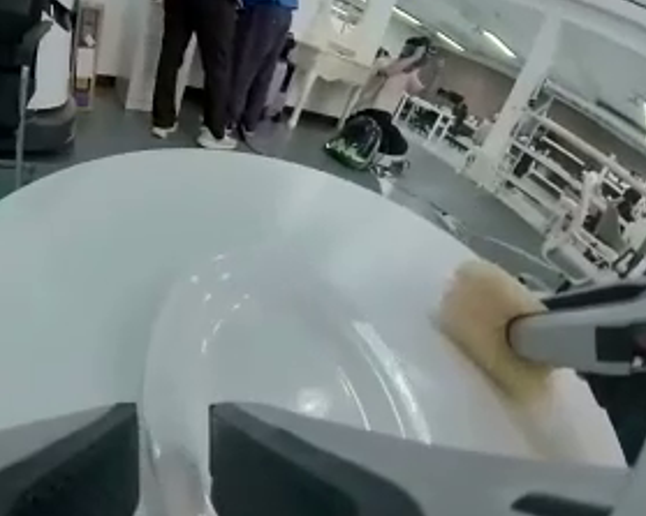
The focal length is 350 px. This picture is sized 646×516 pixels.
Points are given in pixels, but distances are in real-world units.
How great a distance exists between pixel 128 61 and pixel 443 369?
2.587 meters

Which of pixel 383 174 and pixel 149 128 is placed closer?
pixel 149 128

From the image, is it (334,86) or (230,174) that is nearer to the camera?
(230,174)

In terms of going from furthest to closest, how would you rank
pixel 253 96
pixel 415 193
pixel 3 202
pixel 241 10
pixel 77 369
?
pixel 415 193, pixel 253 96, pixel 241 10, pixel 3 202, pixel 77 369

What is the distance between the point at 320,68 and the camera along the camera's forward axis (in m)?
2.880

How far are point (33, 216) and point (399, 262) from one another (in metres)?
0.280

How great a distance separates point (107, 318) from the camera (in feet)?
0.461

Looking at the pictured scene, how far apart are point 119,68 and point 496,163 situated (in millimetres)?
4258

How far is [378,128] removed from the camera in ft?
8.813

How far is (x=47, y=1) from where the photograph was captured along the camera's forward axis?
81.0 centimetres

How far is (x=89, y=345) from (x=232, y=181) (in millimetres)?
195

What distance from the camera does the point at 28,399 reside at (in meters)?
0.095

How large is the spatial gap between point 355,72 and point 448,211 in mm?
1475

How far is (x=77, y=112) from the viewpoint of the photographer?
1627mm

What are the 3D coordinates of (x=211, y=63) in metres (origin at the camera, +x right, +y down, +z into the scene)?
(-0.530, -1.061, 1.666)

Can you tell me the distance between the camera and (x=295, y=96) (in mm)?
2985

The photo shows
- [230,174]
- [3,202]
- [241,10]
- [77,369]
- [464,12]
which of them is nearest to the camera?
[77,369]

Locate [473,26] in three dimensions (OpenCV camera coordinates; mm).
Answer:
(2570, -3403, 5040)

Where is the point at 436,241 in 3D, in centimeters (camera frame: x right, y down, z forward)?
(11.8, -1.6, 38.6)

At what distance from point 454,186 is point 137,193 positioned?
13.420 ft

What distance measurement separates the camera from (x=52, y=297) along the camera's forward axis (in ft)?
0.421

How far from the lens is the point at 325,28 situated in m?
2.932

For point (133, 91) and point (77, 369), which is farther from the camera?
point (133, 91)
